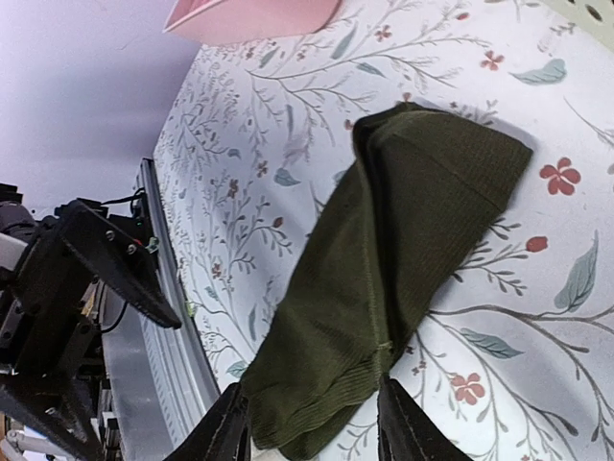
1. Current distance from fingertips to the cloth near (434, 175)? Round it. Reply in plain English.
Roughly 0.10 m.
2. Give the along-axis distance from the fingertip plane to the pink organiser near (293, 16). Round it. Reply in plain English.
Around 0.20 m forward.
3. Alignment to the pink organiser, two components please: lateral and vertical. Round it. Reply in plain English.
The move is 0.01 m left and 0.14 m up.
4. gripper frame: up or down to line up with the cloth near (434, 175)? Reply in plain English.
To aim directly at the cloth near (434, 175), the end effector must shift, in its own frame, up.
